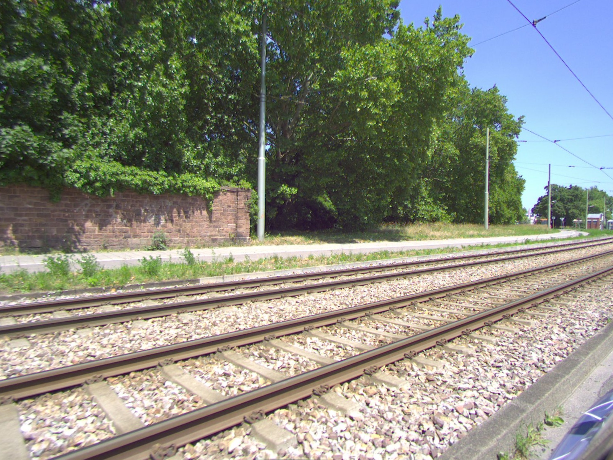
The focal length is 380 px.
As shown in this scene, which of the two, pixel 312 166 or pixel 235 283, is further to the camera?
pixel 312 166

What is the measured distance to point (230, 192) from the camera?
50.6 feet

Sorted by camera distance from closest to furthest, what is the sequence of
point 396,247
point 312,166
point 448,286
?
point 448,286 < point 396,247 < point 312,166

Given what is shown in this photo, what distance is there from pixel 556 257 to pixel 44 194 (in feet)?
61.2

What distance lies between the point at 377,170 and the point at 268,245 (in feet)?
30.1

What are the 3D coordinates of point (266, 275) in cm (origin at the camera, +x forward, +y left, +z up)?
(969, 104, -110)

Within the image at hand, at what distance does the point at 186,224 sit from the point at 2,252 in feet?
18.3

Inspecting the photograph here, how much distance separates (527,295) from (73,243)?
12.4 meters

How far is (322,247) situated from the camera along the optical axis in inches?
640

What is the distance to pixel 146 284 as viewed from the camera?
7689mm

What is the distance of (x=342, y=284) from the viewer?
7.86 meters

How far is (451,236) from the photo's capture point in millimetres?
27350

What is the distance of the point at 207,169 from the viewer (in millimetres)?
15432

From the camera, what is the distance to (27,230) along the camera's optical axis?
11038 millimetres

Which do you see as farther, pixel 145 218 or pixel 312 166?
pixel 312 166

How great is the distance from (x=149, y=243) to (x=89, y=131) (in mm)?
4136

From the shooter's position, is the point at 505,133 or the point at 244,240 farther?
the point at 505,133

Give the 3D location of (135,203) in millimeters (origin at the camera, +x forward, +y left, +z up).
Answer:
(12988, 5967, 874)

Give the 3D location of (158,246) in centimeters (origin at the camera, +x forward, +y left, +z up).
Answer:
(1342, 532, -56)

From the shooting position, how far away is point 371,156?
2336 cm

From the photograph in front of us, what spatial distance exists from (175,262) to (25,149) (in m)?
5.23

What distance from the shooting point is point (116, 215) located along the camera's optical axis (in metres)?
12.6

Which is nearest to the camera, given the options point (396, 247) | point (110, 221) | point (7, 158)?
point (7, 158)
